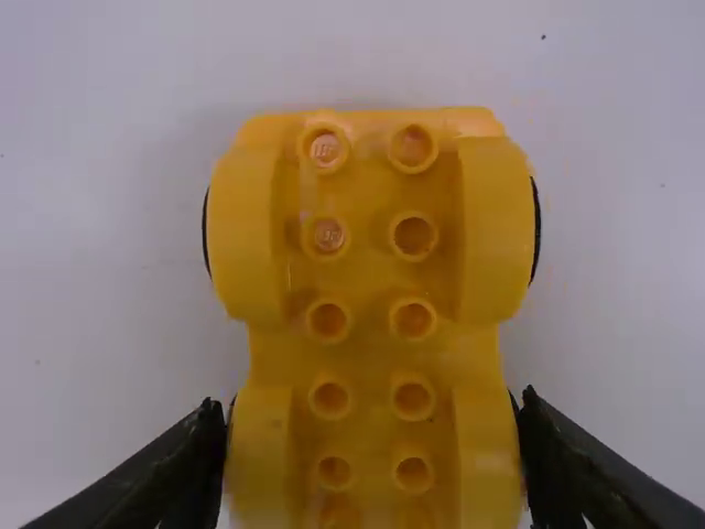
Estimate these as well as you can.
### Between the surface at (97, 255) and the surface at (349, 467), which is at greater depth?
The surface at (97, 255) is the farther one.

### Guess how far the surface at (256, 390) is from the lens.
Estimated at 3.3in.

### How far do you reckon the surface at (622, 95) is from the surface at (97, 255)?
Best guess: 5.1in.

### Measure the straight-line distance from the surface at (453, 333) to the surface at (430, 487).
They're about 1.2in apart.

